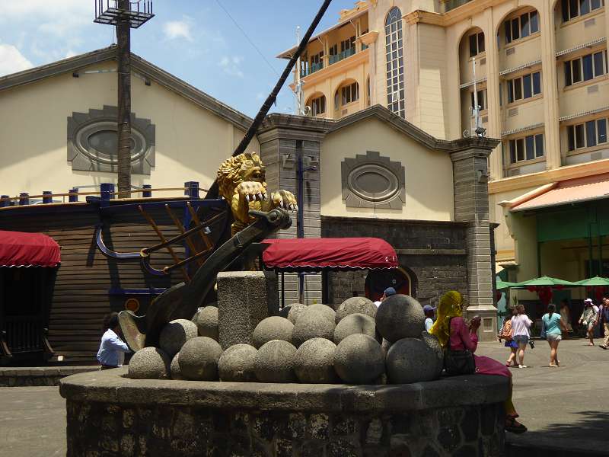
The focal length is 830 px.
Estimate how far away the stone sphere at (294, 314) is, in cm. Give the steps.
Edge pixels: (303, 304), (290, 321)
True size ≈ 25.2 cm
Size in the image = √((303 − 290)² + (321 − 304)²) = 21 px
Depth = focal length × true size ÷ size in the image = 830 × 25.2 ÷ 21 = 996.0 cm
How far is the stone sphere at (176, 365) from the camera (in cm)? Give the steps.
Edge pixels: (177, 352), (180, 379)
True size ≈ 26.9 cm
Size in the image = √((180 − 177)² + (379 − 352)²) = 27 px
Depth = focal length × true size ÷ size in the image = 830 × 26.9 ÷ 27 = 826.9 cm
